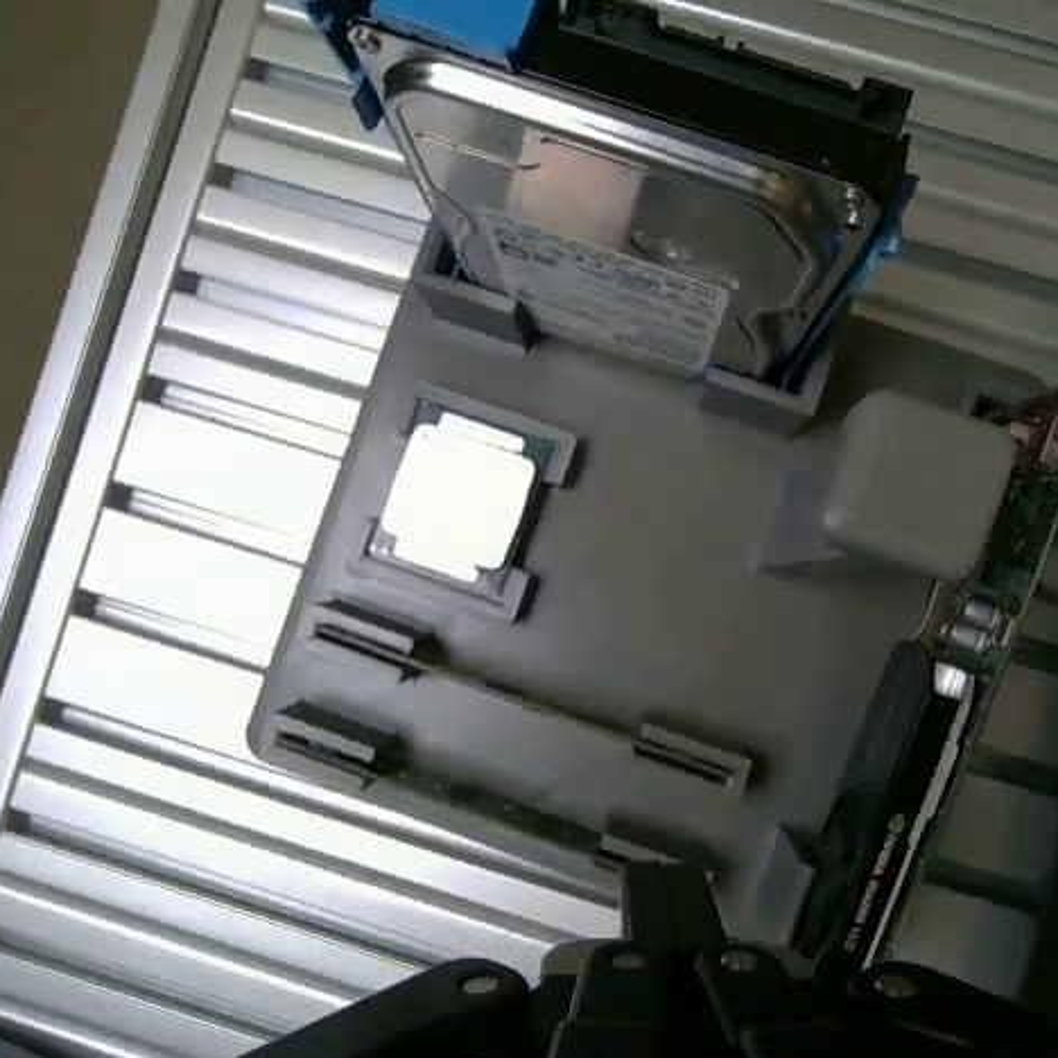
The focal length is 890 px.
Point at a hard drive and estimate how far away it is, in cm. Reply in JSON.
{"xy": [681, 202], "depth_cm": 16.8}
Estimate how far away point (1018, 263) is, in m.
0.303
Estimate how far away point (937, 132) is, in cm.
30.6
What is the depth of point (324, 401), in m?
0.310
